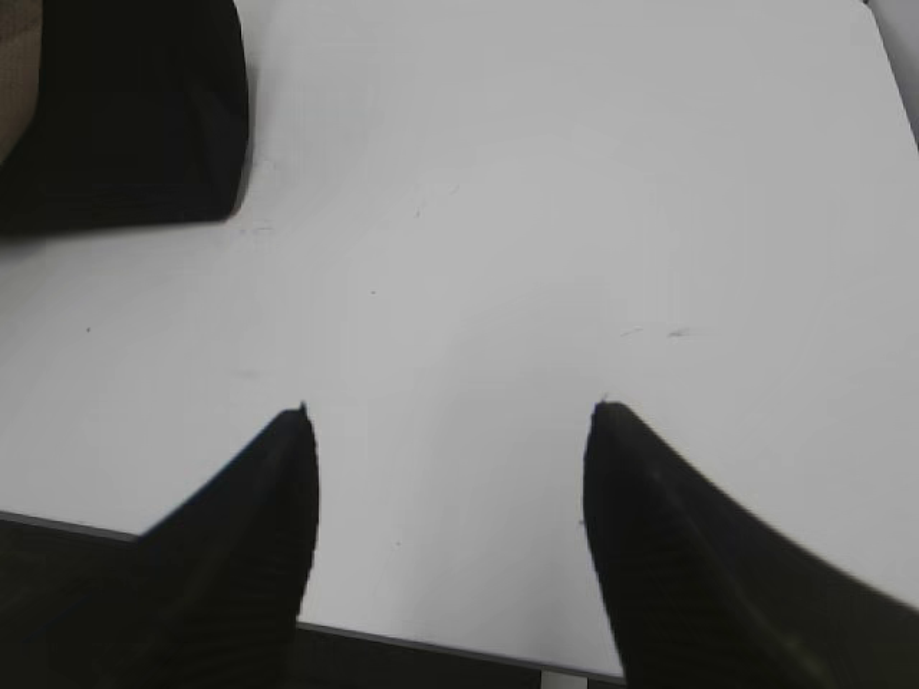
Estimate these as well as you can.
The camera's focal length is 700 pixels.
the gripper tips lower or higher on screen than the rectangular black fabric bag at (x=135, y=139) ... lower
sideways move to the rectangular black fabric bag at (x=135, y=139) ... 15.8 cm to the left
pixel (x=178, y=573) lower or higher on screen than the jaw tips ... lower
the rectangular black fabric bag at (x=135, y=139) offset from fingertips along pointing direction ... 27.2 cm
